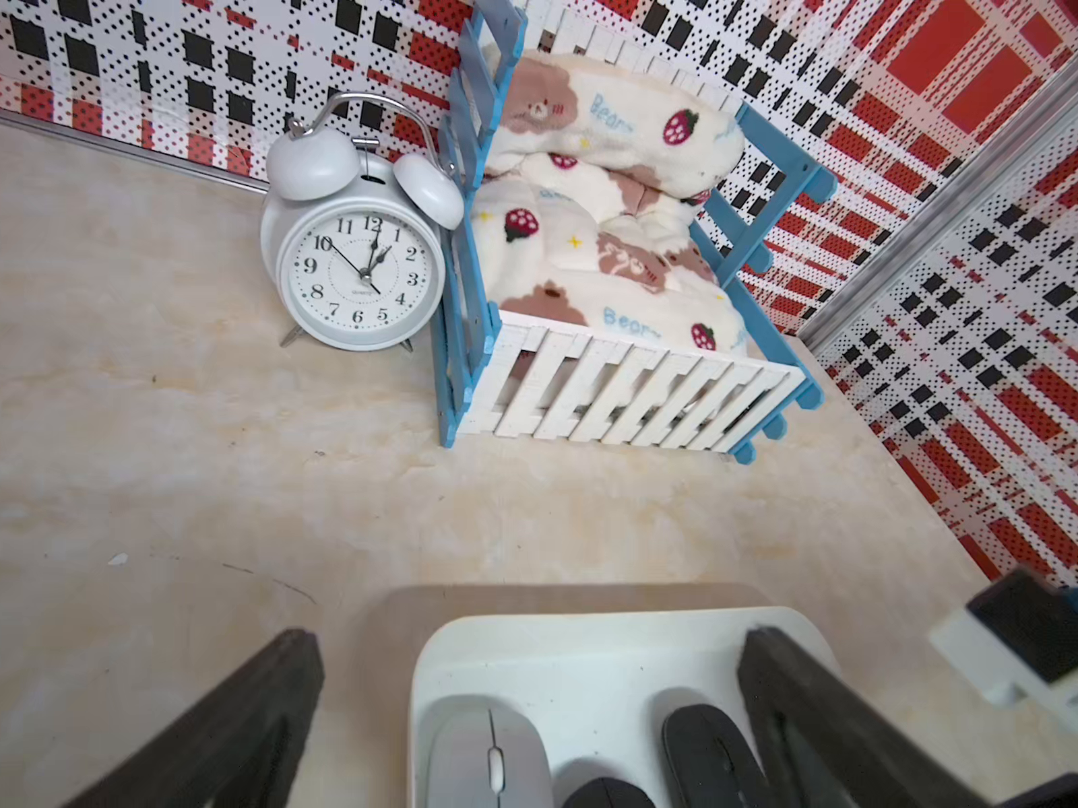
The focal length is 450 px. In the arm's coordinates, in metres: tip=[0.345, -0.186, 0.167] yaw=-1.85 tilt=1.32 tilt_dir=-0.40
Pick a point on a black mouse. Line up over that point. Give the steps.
Black mouse: at (714, 767)
Going straight down, the gripper lands at: (374, 788)
Gap right in the picture ≈ 0.161 m
Gap up in the picture ≈ 0.013 m
Picture right, in the arm's axes = (cos(yaw), sin(yaw)) = (cos(-1.85), sin(-1.85)) = (-0.276, -0.961)
Picture up, in the arm's axes = (-sin(yaw), cos(yaw)) = (0.961, -0.276)
Move = gap right * picture right + gap up * picture up = 0.161 * (-0.276, -0.961) + 0.013 * (0.961, -0.276) = (-0.032, -0.158) m
New position = tip + move = (0.345, -0.186) + (-0.032, -0.158) = (0.313, -0.344) m
Length of the move = sqrt((-0.032)^2 + (-0.158)^2) = 0.161 m
Lined up to begin with (within 0.02 m)? 0.161 >= 0.02, so no
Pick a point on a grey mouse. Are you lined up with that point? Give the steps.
Grey mouse: at (489, 767)
Going straight down, the gripper lands at: (374, 788)
Gap right in the picture ≈ 0.043 m
Gap up in the picture ≈ 0.006 m
Picture right, in the arm's axes = (cos(yaw), sin(yaw)) = (cos(-1.85), sin(-1.85)) = (-0.276, -0.961)
Picture up, in the arm's axes = (-sin(yaw), cos(yaw)) = (0.961, -0.276)
Move = gap right * picture right + gap up * picture up = 0.043 * (-0.276, -0.961) + 0.006 * (0.961, -0.276) = (-0.006, -0.043) m
New position = tip + move = (0.345, -0.186) + (-0.006, -0.043) = (0.339, -0.229) m
Length of the move = sqrt((-0.006)^2 + (-0.043)^2) = 0.043 m
Lined up (within 0.02 m)? 0.043 >= 0.02, so no
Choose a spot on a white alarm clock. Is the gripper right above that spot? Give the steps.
White alarm clock: at (354, 211)
Going straight down, the gripper lands at: (374, 788)
Gap right in the picture ≈ -0.089 m
Gap up in the picture ≈ 0.231 m
Picture right, in the arm's axes = (cos(yaw), sin(yaw)) = (cos(-1.85), sin(-1.85)) = (-0.276, -0.961)
Picture up, in the arm's axes = (-sin(yaw), cos(yaw)) = (0.961, -0.276)
Move = gap right * picture right + gap up * picture up = -0.089 * (-0.276, -0.961) + 0.231 * (0.961, -0.276) = (0.247, 0.022) m
New position = tip + move = (0.345, -0.186) + (0.247, 0.022) = (0.592, -0.164) m
Length of the move = sqrt(0.247^2 + 0.022^2) = 0.248 m
Lined up (within 0.02 m)? 0.248 >= 0.02, so no
